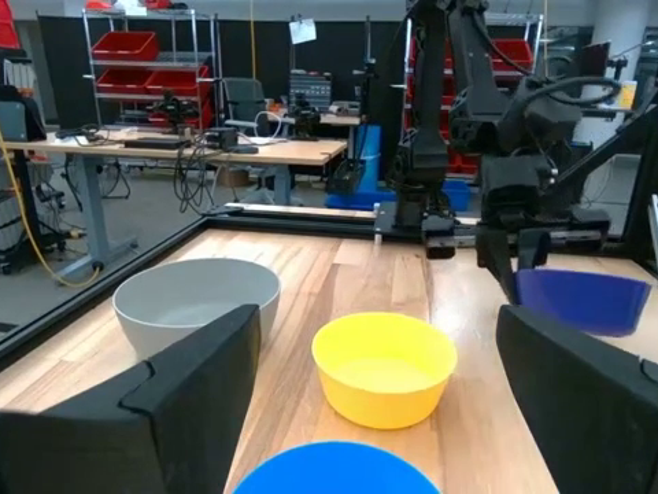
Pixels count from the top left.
Depth reading at the point at (337, 80) in meters? 3.98 meters.
Find the depth of the point at (22, 157). Report lengths in meters. 2.56 meters.
Find the depth of the point at (554, 463). Report lengths in meters. 0.08 meters.
Checking: how far is the point at (99, 217) from the point at (217, 382) in meters? 3.03 meters.
The point at (366, 144) is how far from the camera in meters? 3.82 meters.
please estimate depth for the point at (217, 382)
Report lengths in meters. 0.08 meters.
Does the point at (336, 61) sit beyond the 2 meters mark from the camera? Yes.
